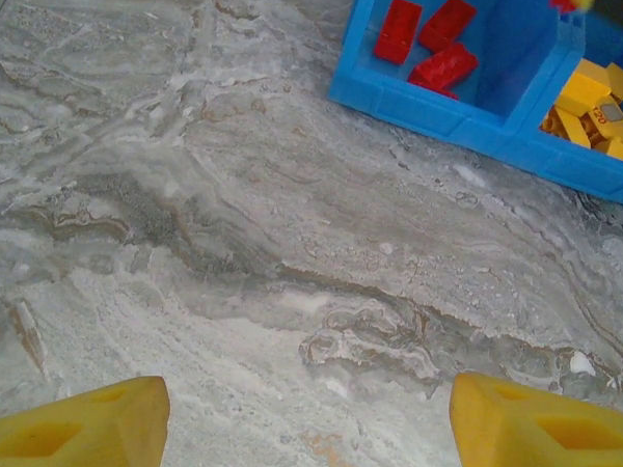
| the blue bin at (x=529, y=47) range from camera (metres) | 0.32 |
| the red lego at (x=393, y=46) forward offset from the gripper tips along the gripper's axis (metres) | 0.36 |
| gripper-frame up/down to the blue bin (metres; count up as positive) | +0.08 |
| alignment offset from the gripper's centerline to the red lego at (x=393, y=46) (metres; use signs: + is right and up) | (+0.08, +0.08) |
